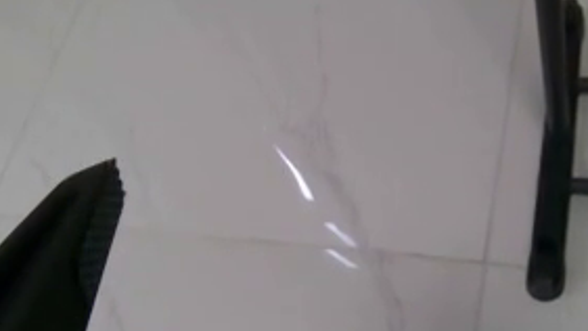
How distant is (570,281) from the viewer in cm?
74.9

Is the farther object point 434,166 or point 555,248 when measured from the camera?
point 434,166

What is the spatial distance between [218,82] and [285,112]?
0.139m

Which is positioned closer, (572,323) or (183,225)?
(572,323)

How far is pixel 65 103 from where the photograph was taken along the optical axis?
1.175 meters

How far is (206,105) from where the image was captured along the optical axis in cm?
106.6

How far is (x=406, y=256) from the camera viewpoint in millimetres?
832

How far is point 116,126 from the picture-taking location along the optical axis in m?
1.111

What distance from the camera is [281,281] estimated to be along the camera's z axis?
2.867ft

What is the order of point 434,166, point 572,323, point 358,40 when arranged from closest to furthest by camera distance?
point 572,323
point 434,166
point 358,40

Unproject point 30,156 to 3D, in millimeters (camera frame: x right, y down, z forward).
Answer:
(-433, -13, 1140)

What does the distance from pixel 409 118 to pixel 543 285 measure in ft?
0.982

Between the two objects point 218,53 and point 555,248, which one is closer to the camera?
point 555,248

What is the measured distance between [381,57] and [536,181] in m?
0.310

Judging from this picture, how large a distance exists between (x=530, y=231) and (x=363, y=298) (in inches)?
8.52

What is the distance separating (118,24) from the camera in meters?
1.228

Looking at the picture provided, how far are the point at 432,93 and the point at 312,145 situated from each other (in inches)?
7.11

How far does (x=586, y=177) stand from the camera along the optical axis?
802 millimetres

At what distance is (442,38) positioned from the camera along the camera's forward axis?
0.975 metres

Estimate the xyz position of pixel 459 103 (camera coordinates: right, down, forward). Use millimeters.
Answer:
(223, -82, 914)

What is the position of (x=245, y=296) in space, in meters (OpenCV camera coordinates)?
(-0.062, 0.172, 0.882)

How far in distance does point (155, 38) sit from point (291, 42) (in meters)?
0.256

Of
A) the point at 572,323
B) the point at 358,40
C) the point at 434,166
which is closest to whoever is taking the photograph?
the point at 572,323
